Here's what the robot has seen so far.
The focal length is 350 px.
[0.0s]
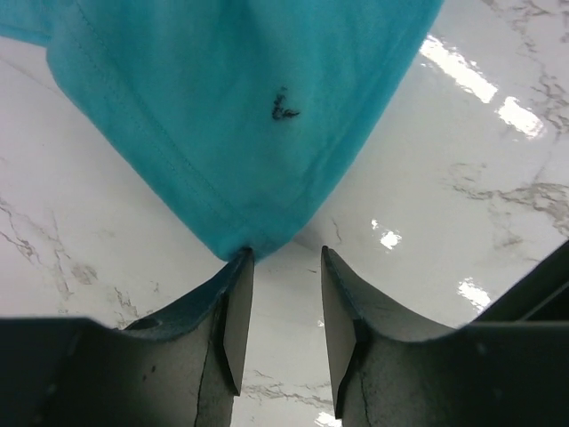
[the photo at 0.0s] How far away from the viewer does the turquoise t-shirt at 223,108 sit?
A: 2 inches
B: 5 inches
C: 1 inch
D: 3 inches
B
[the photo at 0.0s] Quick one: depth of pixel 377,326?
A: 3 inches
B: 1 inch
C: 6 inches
A
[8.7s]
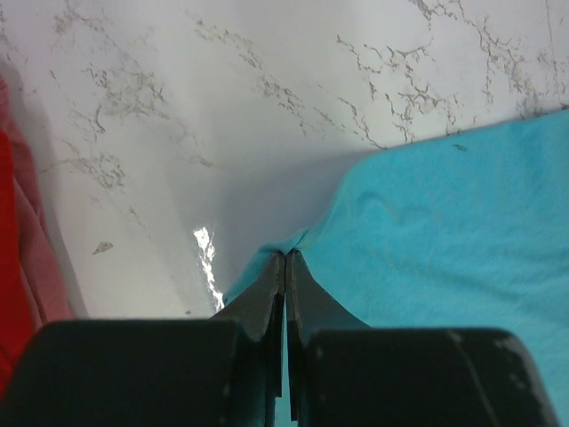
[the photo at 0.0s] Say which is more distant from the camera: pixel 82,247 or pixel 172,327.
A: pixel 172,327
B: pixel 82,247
B
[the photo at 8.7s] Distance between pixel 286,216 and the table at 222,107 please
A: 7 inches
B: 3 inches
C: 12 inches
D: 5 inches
B
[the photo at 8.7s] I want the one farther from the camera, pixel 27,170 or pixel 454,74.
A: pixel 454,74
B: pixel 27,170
A
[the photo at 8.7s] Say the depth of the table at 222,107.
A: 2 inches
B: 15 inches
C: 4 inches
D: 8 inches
D
